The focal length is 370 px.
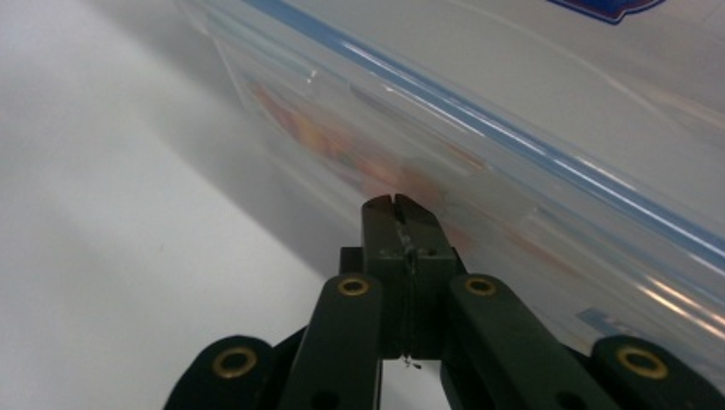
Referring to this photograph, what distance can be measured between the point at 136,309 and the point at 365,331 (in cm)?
11.4

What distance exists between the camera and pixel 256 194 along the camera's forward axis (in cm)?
15.7

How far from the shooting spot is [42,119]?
0.18m

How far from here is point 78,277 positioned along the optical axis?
0.14m

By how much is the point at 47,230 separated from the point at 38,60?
0.358ft

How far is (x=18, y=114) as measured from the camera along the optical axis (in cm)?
18.1

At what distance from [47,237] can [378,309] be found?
15.6cm

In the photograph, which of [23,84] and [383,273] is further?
[23,84]

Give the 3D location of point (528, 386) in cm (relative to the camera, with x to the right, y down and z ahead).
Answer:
(2.2, 2.4, 4.9)

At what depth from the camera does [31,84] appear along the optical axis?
0.19 m

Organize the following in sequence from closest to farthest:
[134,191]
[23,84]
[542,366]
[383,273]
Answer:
[542,366] → [383,273] → [134,191] → [23,84]

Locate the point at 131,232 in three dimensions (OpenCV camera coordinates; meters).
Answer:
(-0.094, 0.011, 0.151)

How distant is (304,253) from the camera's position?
0.14 meters

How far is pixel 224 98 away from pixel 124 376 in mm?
125

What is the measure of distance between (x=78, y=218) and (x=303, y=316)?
105mm

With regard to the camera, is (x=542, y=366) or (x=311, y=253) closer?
(x=542, y=366)

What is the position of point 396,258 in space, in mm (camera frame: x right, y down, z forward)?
(7, 11, 80)

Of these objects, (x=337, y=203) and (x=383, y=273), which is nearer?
(x=383, y=273)

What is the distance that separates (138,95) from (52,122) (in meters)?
0.04

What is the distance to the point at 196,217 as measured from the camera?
153mm

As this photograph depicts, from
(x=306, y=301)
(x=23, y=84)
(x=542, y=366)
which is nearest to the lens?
(x=542, y=366)

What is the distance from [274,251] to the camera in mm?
145

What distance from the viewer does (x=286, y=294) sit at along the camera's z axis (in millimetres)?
137
